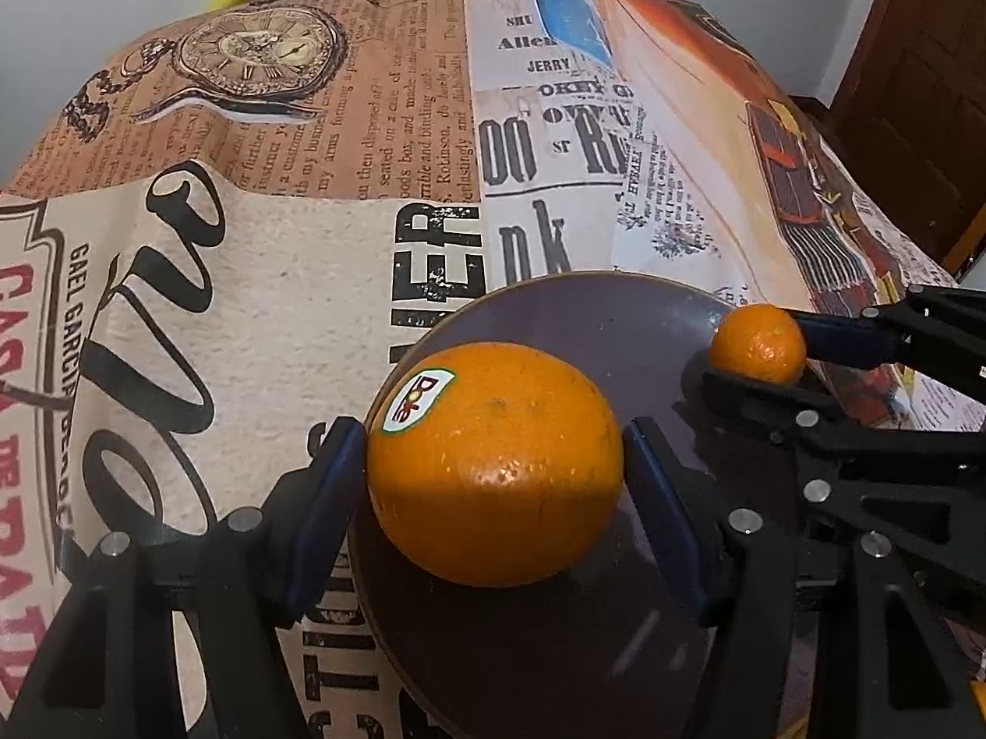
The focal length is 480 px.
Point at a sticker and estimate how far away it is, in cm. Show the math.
Location: (419, 397)
Edges: (387, 434), (442, 367)
Span in pixels = √((442 - 387)² + (434 - 367)²) = 87 px
True span ≈ 2.0 cm
Depth = focal length × true span / span in pixels = 480 × 2.0 / 87 = 11.0 cm
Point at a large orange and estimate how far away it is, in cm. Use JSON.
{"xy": [496, 461], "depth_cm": 9.4}
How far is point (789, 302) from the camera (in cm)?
20.7
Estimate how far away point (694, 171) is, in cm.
25.7
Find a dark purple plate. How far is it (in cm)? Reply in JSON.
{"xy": [573, 673], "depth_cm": 10.7}
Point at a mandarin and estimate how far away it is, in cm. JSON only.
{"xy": [759, 342], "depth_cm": 14.5}
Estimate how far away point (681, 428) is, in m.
0.168
